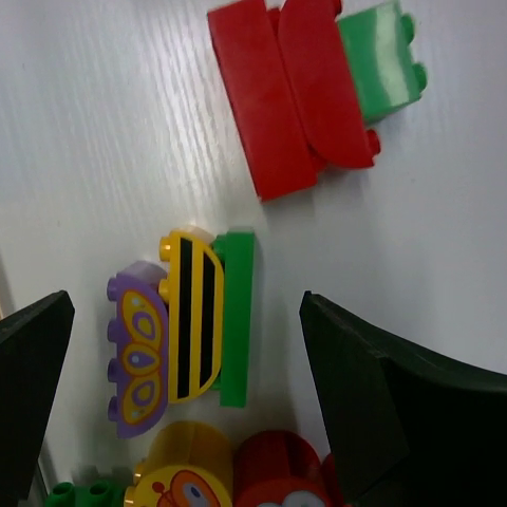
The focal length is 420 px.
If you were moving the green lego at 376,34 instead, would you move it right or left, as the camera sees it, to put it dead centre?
left
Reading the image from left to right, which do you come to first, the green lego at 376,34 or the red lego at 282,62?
the red lego
